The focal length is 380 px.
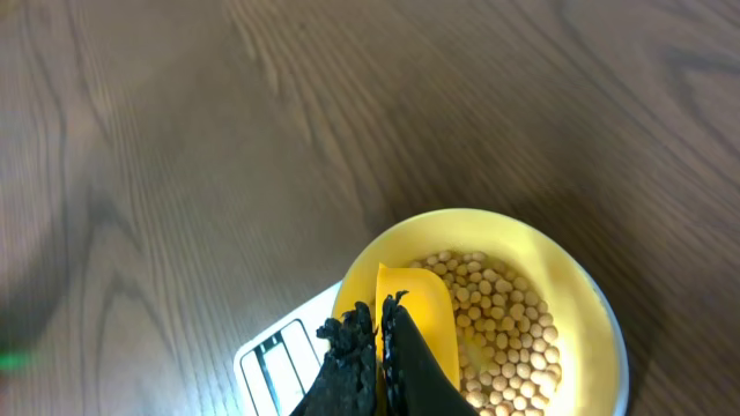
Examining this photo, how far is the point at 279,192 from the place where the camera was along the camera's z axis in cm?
31.9

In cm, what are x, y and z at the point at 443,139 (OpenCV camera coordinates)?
(6.0, -5.2, 29.4)

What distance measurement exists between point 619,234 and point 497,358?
120mm

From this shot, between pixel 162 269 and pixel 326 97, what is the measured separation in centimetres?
21.0

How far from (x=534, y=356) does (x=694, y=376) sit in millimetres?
95

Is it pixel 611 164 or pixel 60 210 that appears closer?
pixel 611 164

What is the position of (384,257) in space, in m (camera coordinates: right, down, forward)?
(0.010, 0.027, 0.198)

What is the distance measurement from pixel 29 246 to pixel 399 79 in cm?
41.0

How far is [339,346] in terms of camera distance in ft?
0.259

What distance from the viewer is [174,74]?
16.56 inches

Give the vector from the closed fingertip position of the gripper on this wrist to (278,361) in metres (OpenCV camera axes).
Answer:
(-0.058, 0.067, 0.151)

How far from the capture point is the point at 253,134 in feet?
1.154

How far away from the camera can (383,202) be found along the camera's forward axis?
28.8 cm

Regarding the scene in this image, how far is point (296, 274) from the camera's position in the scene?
11.25 inches

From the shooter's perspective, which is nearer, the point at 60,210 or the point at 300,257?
the point at 300,257

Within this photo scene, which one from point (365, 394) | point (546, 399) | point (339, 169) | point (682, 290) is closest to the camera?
point (365, 394)

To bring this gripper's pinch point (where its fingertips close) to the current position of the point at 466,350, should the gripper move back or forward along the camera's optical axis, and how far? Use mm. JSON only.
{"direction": "forward", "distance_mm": 97}

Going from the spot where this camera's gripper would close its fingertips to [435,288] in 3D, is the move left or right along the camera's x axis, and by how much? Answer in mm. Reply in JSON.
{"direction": "right", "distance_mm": 28}

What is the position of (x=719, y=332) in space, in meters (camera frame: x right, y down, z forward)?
(0.192, 0.069, 0.202)

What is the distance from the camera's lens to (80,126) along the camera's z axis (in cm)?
43.4

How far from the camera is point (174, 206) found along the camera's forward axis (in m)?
0.346

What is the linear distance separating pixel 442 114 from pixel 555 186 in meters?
0.102

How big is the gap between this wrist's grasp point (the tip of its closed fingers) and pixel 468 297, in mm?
117

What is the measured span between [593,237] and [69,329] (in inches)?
16.79

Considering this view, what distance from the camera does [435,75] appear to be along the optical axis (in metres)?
0.319

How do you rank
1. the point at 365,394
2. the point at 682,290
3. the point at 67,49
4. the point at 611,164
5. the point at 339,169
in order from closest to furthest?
the point at 365,394
the point at 682,290
the point at 611,164
the point at 339,169
the point at 67,49

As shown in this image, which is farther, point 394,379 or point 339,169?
point 339,169
